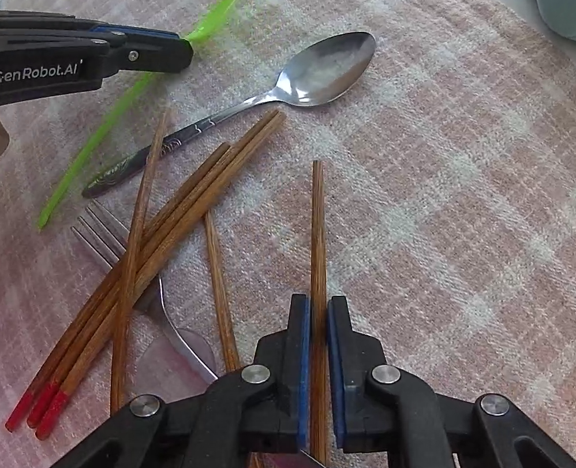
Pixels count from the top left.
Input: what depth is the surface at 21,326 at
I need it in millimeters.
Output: 161 mm
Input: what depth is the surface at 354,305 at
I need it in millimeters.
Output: 133 mm
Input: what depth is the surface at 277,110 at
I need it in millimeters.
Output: 154 mm
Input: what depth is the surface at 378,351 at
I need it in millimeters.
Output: 93 mm
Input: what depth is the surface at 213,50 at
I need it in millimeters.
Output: 173 mm
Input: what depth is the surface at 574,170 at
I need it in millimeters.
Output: 125 mm
